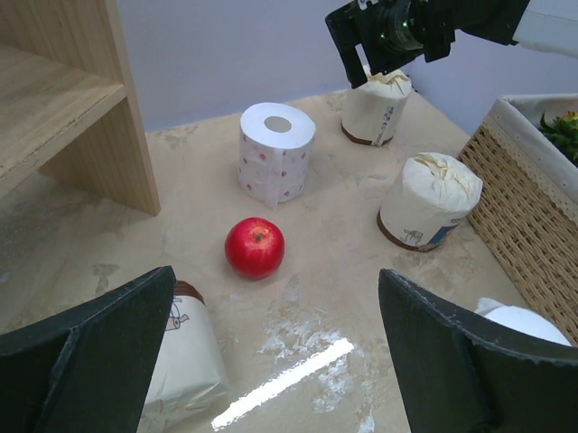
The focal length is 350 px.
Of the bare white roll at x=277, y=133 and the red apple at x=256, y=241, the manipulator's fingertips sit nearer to the red apple.
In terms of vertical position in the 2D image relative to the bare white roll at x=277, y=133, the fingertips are further down.
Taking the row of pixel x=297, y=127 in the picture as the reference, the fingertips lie below it.
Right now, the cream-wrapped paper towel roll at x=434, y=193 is 37.3 cm from the gripper tips.
